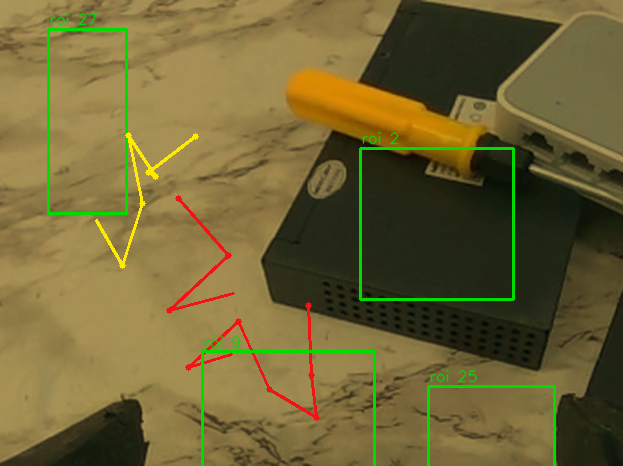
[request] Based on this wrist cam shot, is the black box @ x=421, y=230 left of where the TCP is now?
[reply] nope
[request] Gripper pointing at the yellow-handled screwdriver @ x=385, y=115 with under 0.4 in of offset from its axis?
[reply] nope
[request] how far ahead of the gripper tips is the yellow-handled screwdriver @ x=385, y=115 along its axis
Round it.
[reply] That'd be 6 in.
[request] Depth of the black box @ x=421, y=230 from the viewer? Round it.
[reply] About 10 in from the camera.
